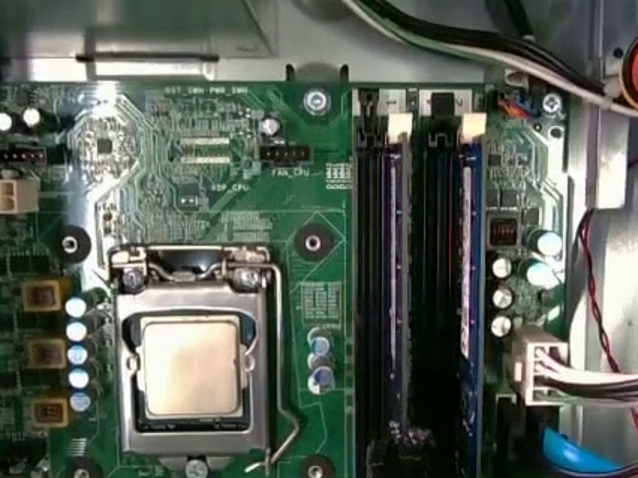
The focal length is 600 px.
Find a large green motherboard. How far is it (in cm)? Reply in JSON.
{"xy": [77, 421], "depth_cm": 18.9}
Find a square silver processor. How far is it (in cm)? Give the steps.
Location: (192, 352)
Opposite edges: (192, 315), (192, 418)
Size in pixels = 418 - 315 = 103 px
True size ≈ 3.3 cm
Depth = focal length * true size / size in pixels = 600 * 3.3 / 103 = 19.2 cm
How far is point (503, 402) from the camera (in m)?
0.184
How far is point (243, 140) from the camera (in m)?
0.183
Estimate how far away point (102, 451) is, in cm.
19.0
